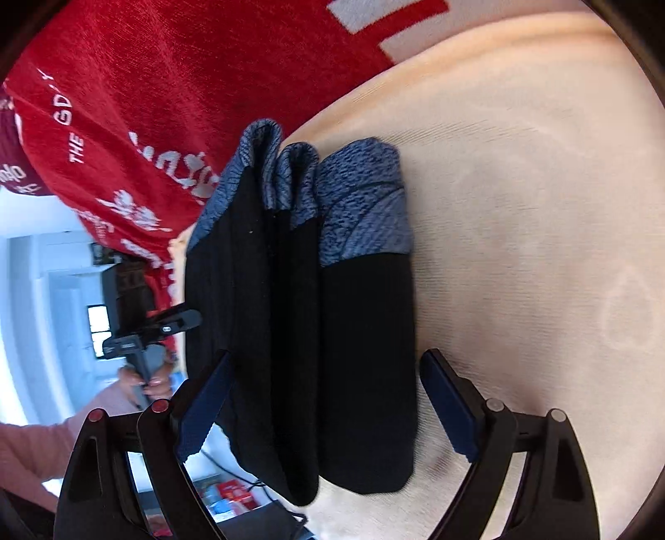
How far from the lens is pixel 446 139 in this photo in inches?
3.79

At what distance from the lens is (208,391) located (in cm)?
8.3

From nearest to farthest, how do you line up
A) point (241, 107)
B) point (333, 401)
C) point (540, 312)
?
1. point (540, 312)
2. point (333, 401)
3. point (241, 107)

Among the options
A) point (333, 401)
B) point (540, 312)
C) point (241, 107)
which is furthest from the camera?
point (241, 107)

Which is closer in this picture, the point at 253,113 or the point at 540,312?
the point at 540,312

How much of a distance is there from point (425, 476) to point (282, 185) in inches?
6.61

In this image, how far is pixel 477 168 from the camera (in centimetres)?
8.8

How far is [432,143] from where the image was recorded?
102 millimetres

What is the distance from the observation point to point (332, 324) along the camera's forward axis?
0.102m

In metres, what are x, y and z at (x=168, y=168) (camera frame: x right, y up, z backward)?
(-0.180, 0.132, -0.232)

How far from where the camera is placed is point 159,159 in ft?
0.693

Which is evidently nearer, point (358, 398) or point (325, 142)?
point (358, 398)

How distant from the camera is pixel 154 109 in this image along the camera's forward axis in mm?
139

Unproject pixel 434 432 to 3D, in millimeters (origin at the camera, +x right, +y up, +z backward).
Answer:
(53, -73, -101)

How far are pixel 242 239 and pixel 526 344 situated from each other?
12.9 cm

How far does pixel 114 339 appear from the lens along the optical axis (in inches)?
6.83

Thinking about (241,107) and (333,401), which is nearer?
(333,401)

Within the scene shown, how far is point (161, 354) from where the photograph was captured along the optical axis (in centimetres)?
22.1

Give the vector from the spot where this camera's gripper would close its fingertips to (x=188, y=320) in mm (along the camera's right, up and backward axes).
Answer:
(-115, 5, -61)

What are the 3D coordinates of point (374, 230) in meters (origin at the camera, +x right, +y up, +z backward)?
(0.019, 0.020, -0.095)

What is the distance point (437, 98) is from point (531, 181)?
0.064 m

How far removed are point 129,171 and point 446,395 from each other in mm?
468

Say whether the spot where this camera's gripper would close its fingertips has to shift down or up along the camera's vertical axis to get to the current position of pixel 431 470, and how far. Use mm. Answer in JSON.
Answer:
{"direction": "down", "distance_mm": 62}

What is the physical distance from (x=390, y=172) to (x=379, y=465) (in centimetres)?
12.7

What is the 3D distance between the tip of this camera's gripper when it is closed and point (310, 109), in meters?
0.166

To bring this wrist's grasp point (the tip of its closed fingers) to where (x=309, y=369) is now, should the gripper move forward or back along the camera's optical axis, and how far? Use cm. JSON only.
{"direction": "back", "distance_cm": 2.8}

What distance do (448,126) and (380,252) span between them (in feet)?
0.239
